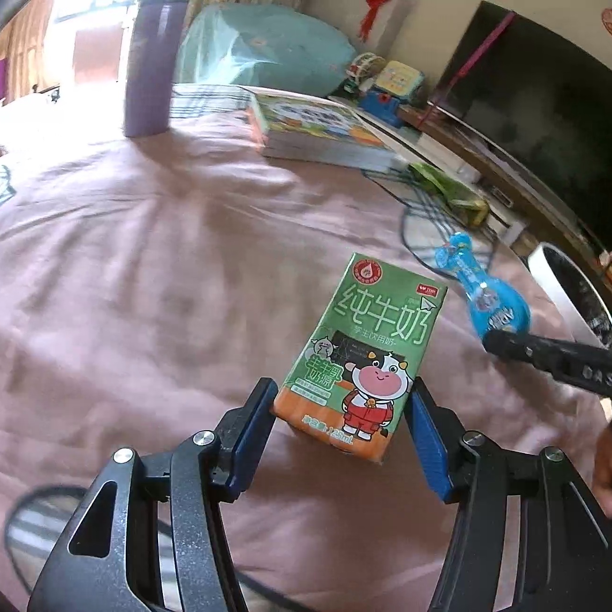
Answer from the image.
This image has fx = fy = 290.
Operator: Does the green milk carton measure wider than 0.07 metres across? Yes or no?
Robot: No.
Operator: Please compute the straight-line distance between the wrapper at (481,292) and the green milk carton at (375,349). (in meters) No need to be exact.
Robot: Around 0.14 metres, point to point.
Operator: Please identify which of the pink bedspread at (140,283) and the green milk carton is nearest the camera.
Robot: The green milk carton, by the look of it.
